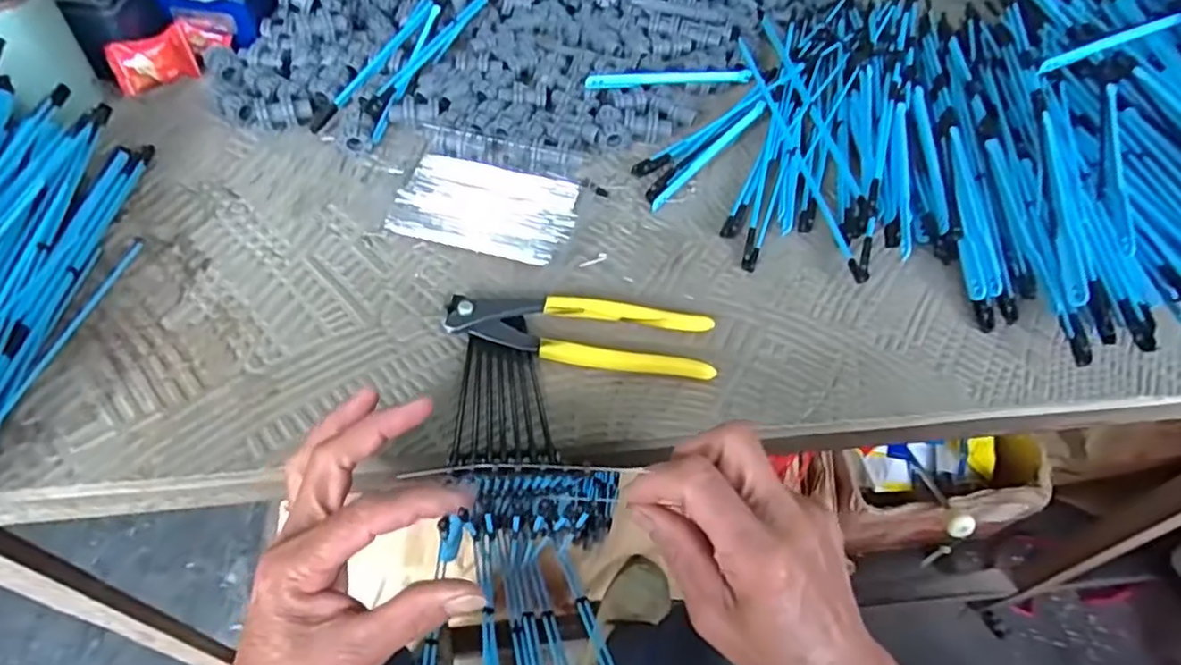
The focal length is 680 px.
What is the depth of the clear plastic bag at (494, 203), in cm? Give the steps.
Edges: (399, 189), (574, 228)
Real size across the view ≈ 12.8 cm
Size in the image = sqrt((574 - 399)^2 + (228 - 189)^2) = 179 px
Depth = focal length * real size / size in the image = 680 * 12.8 / 179 = 48.6 cm
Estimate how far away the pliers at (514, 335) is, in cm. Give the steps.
Edges: (450, 301), (713, 328)
Real size across the view ≈ 16.4 cm
Size in the image = sqrt((713 - 450)^2 + (328 - 301)^2) = 264 px
Depth = focal length * real size / size in the image = 680 * 16.4 / 264 = 42.2 cm
